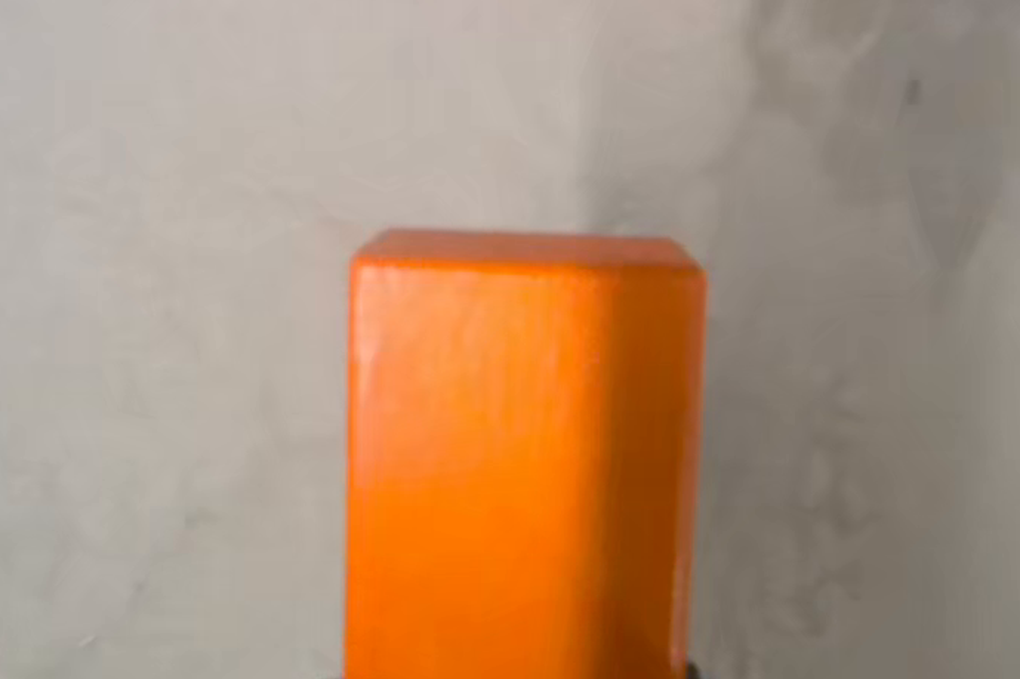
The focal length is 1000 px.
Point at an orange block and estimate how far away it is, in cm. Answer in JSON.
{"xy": [523, 342], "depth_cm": 8.2}
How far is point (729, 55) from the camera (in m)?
0.192
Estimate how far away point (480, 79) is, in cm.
17.6
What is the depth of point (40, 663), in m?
0.164
